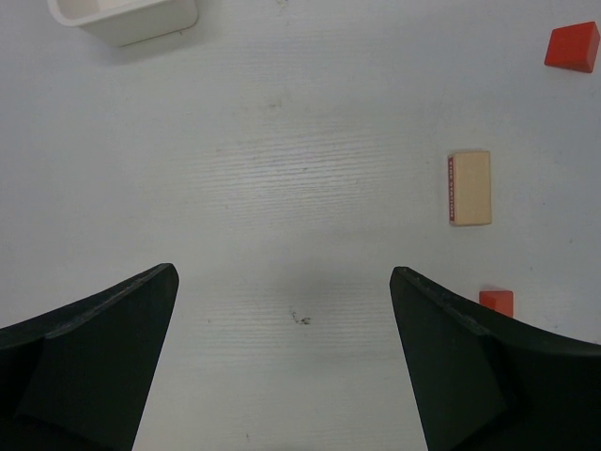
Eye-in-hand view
- The red wooden cube at [575, 42]: how far in front of the fingers, along the direction the hand points? A rough figure will do.
- Approximately 0.21 m.
- Left or right: which way must the jaws travel to line up with the red wooden cube at [575, 42]?
- Right.
- Estimate the left/right move needed to align the gripper with the pale tan block at [470, 196]. A rough figure will do.
- Right by 0.14 m.
- How far is the pale tan block at [470, 196] beyond where the jaws currently end, along the gripper axis? A rough figure will do.
- Approximately 0.13 m.
